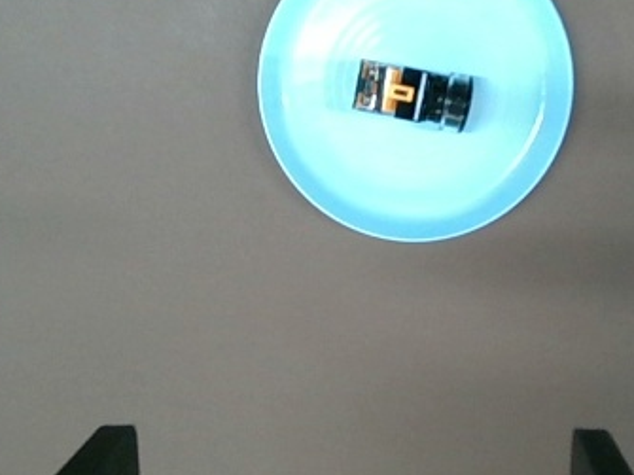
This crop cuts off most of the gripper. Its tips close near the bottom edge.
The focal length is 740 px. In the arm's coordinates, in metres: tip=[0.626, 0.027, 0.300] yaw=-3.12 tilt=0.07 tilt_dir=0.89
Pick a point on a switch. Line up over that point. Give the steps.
Switch: pixel (417, 91)
Going straight down, the gripper lands at: (405, 226)
Error right in the picture ~ 0.009 m
Error up in the picture ~ 0.082 m
Picture right, in the arm's axes = (cos(yaw), sin(yaw)) = (cos(-3.12), sin(-3.12)) = (-1.000, -0.022)
Picture up, in the arm's axes = (-sin(yaw), cos(yaw)) = (0.022, -1.000)
Move = error right * picture right + error up * picture up = 0.009 * (-1.000, -0.022) + 0.082 * (0.022, -1.000) = (-0.007, -0.082) m
New position = tip + move = (0.626, 0.027) + (-0.007, -0.082) = (0.619, -0.055) m
Length of the move = sqrt((-0.007)**2 + (-0.082)**2) = 0.082 m
Lined up before moving (within 0.02 m)? 0.082 >= 0.02, so no
